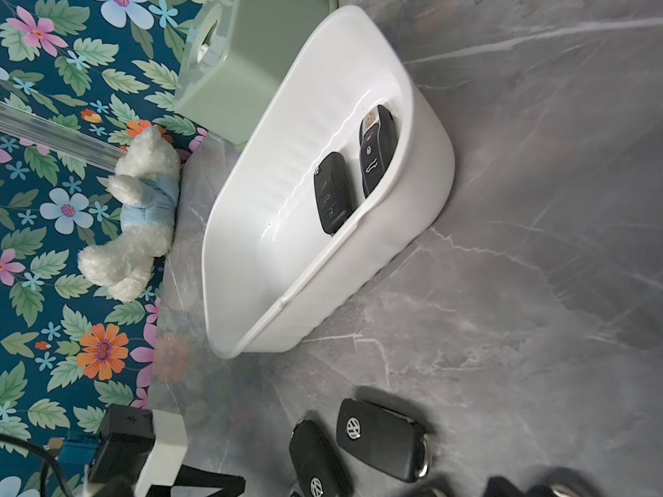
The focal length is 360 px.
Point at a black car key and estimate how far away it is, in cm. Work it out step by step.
Location: (378, 435)
Opposite edges: (338, 418), (430, 460)
Span in the image = √((430 − 338)² + (460 − 418)²) = 101 px
Real span ≈ 6.3 cm
Depth = focal length × real span ÷ span in the image = 360 × 6.3 ÷ 101 = 22.5 cm
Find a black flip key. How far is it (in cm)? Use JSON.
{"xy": [322, 479], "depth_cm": 24.4}
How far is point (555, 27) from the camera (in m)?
0.186
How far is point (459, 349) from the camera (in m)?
0.199
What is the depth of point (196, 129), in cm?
70.4
